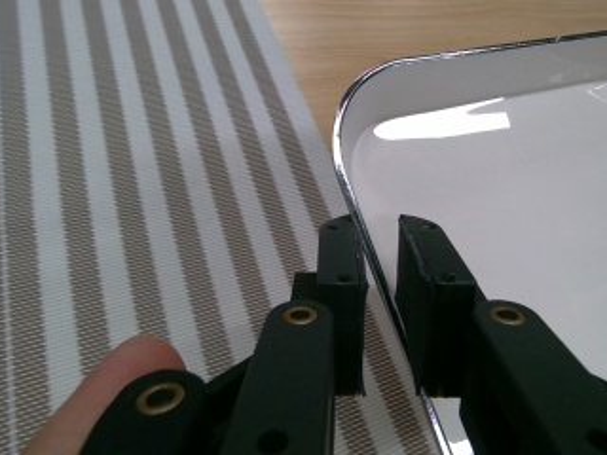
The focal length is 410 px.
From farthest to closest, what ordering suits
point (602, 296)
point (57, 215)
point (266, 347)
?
1. point (57, 215)
2. point (602, 296)
3. point (266, 347)

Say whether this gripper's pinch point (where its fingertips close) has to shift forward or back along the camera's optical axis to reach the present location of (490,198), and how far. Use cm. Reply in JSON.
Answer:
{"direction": "forward", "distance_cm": 4.5}

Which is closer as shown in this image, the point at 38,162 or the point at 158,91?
the point at 38,162

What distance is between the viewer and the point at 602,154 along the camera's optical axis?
0.545ft

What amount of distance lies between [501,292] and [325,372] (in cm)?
10.5

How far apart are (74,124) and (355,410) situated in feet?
0.660

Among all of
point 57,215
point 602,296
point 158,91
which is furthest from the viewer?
point 158,91

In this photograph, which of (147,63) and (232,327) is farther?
(147,63)

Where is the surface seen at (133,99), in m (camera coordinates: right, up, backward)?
(-0.095, 0.072, -0.241)

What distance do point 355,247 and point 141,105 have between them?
0.196 m

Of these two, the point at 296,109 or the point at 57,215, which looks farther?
the point at 296,109

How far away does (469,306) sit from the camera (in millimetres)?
72

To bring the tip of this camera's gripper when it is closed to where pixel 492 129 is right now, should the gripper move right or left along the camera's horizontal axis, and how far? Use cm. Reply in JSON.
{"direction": "right", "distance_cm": 6.0}

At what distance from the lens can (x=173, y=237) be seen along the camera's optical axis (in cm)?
20.4

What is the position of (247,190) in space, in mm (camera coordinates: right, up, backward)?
(-29, 20, -223)

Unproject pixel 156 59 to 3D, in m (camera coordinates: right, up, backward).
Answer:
(-0.089, 0.102, -0.259)

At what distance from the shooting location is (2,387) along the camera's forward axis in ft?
0.538

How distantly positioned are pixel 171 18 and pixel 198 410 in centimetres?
28.6

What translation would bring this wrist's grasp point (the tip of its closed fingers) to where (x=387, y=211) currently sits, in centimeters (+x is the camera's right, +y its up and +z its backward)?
(1.1, 1.4, -3.9)

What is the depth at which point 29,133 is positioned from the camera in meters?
0.219

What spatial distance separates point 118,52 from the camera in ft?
0.842

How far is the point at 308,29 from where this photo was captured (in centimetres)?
29.9

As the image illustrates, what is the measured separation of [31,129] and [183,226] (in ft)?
0.308

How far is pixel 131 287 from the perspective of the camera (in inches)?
7.44

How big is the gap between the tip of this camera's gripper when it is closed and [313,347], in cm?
5.4

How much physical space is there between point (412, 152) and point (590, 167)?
78mm

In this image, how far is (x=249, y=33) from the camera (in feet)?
0.936
